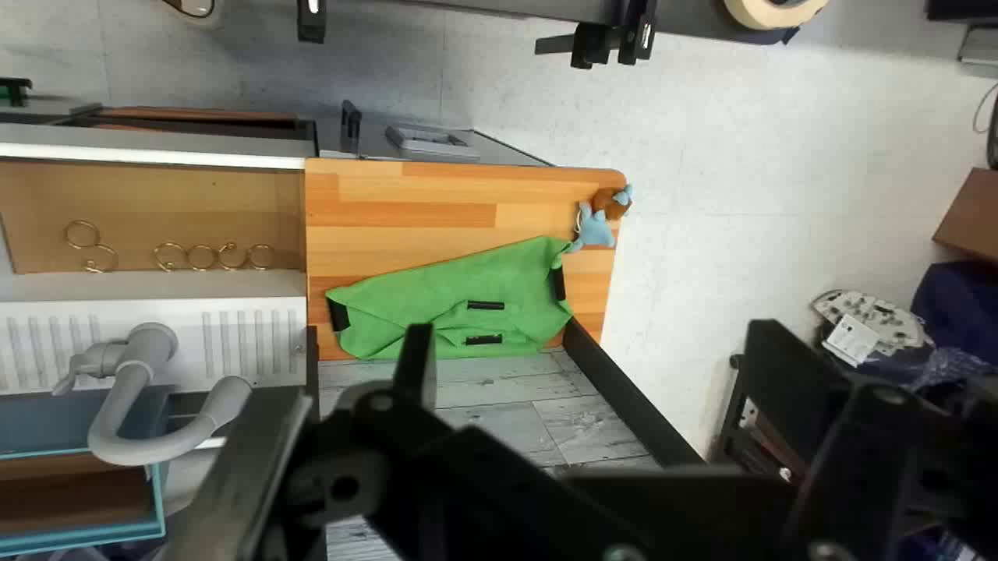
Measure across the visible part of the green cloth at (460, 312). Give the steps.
Physical size ≈ 26.6 cm
Endpoints: (339, 342), (553, 290)
Size in the image = √((553 - 339)² + (342 - 290)²) = 220 px
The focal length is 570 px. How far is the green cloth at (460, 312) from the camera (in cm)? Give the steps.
Depth = focal length × physical size / size in the image = 570 × 26.6 / 220 = 68.9 cm
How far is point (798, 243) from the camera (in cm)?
151.0
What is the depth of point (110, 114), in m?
0.84
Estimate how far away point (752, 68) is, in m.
1.29
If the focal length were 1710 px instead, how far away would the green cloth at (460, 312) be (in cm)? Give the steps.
Depth = focal length × physical size / size in the image = 1710 × 26.6 / 220 = 206.8 cm
